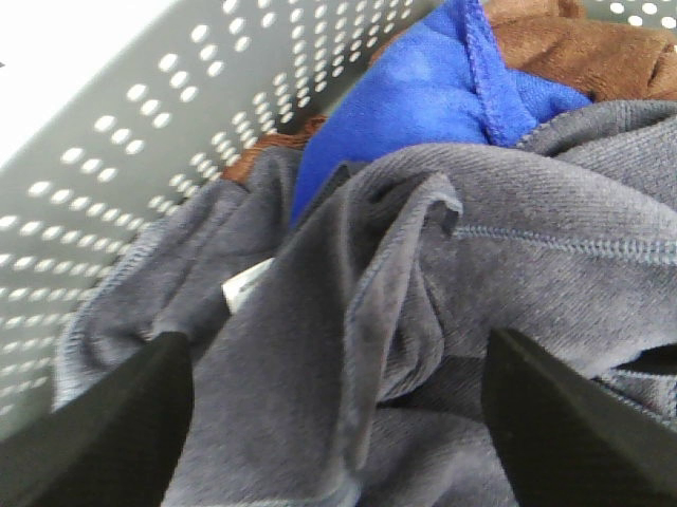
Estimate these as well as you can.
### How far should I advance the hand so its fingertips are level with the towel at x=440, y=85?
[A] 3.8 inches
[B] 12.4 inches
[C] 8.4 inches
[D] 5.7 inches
[A]

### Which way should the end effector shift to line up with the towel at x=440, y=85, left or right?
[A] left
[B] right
[B]

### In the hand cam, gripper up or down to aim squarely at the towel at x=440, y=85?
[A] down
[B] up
[B]

